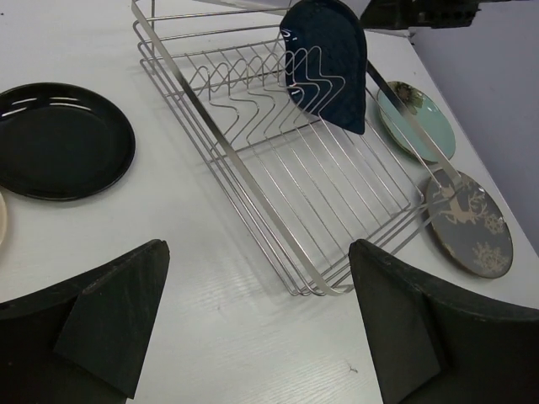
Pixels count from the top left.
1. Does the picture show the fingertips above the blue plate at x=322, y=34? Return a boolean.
false
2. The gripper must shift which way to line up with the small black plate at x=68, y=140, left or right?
left
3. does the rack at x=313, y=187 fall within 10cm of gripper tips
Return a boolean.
false
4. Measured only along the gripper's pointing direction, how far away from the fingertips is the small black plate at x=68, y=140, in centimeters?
about 20.7cm
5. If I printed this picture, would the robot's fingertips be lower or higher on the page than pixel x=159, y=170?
lower
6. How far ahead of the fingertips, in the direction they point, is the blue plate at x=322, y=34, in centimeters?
about 41.4cm
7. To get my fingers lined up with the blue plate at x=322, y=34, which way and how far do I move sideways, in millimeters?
right 82mm
